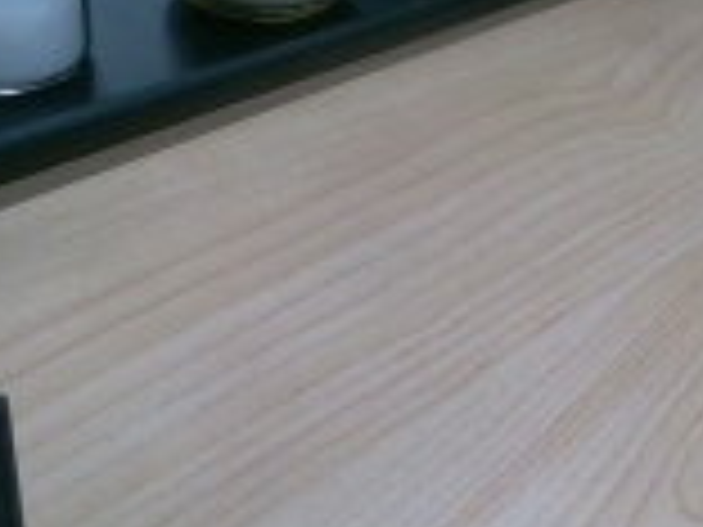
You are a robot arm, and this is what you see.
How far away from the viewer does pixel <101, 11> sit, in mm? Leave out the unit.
351
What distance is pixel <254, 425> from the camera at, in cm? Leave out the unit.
21.8
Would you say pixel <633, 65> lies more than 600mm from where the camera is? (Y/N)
N
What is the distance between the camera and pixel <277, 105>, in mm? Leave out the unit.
337
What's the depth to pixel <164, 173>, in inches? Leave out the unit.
11.8
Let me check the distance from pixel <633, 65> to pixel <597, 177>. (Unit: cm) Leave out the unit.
8.6
